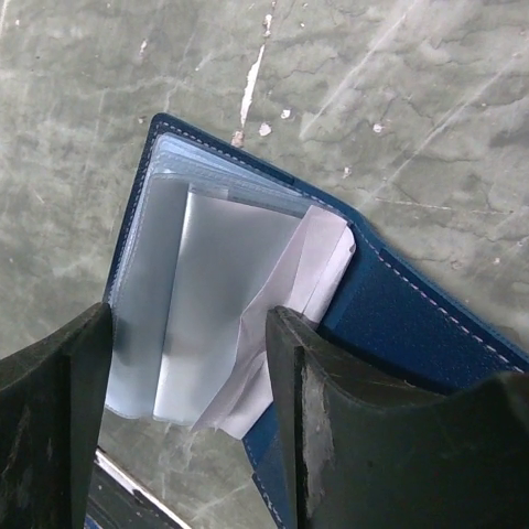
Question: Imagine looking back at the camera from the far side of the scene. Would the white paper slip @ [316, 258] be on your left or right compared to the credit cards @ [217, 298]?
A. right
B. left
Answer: B

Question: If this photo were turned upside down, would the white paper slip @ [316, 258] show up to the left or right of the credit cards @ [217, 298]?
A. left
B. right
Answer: A

